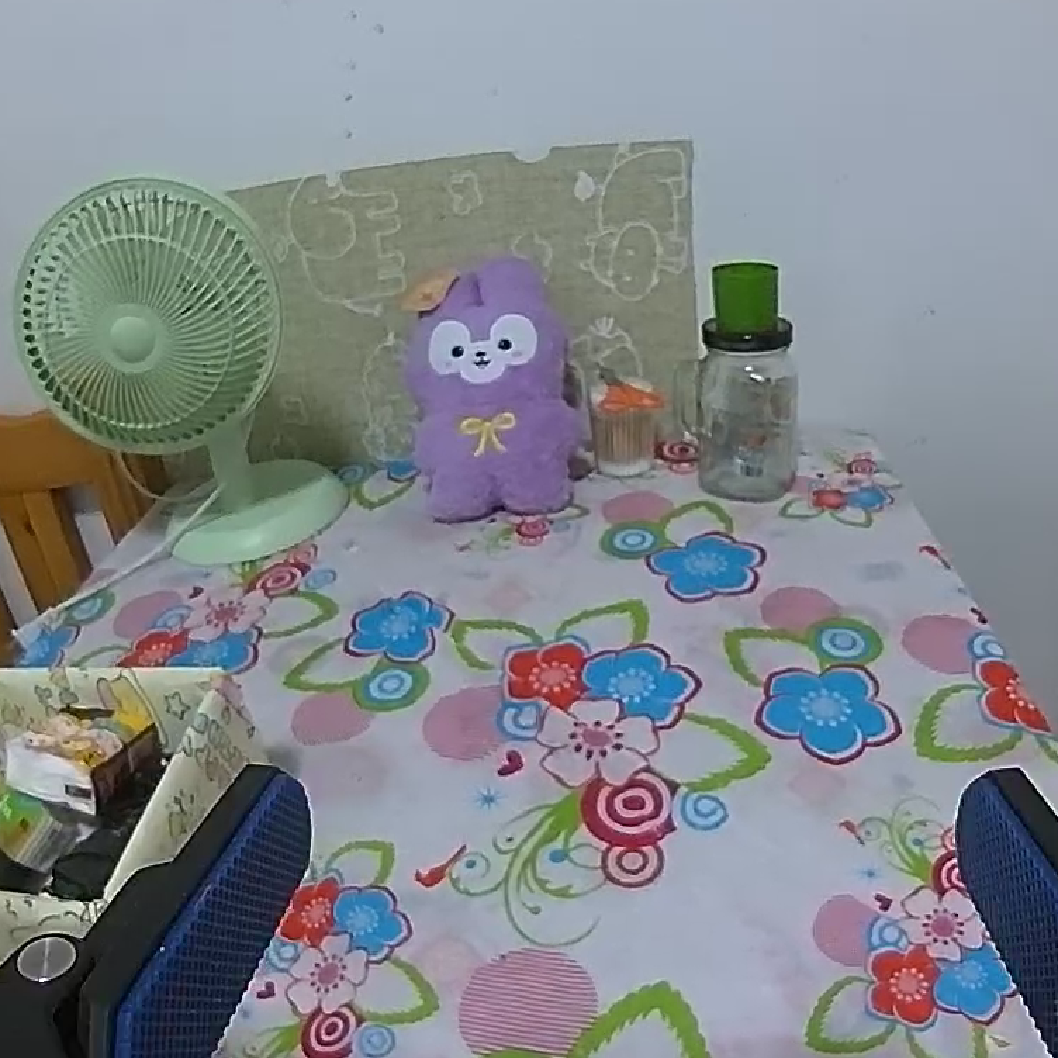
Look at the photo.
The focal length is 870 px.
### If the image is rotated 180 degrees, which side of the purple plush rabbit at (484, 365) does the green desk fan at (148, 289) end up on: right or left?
right

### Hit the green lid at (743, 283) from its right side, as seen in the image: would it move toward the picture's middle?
yes

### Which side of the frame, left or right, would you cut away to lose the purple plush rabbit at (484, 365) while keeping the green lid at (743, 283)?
left

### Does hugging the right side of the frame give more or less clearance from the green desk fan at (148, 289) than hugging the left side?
more

